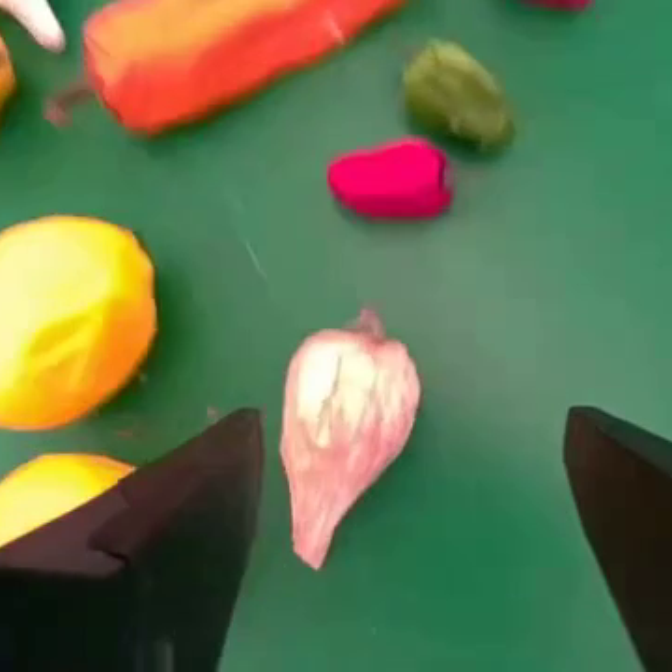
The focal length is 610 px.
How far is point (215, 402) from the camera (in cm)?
19.8
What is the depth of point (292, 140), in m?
0.212
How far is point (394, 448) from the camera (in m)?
0.164
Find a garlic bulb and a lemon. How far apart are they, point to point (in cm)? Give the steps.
Garlic bulb: at (350, 407), depth ≈ 15.6 cm
Lemon: at (43, 320), depth ≈ 16.0 cm
Gap in the image plane ≈ 8.4 cm
Depth gap = 16.0 - 15.6 = 0.4 cm
Straight-line distance = sqrt(gap in the image plane^2 + depth gap^2) = sqrt(8.4^2 + 0.4^2) = 8.4 cm
